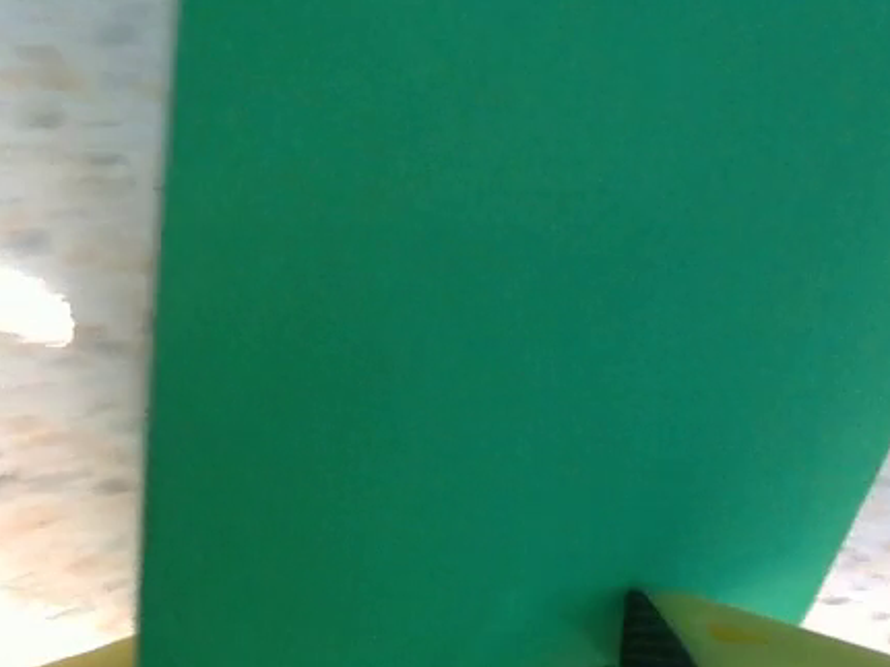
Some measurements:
Would you say the green sheet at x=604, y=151 is less than 2.9 cm from the gripper's fingertips? Answer: no
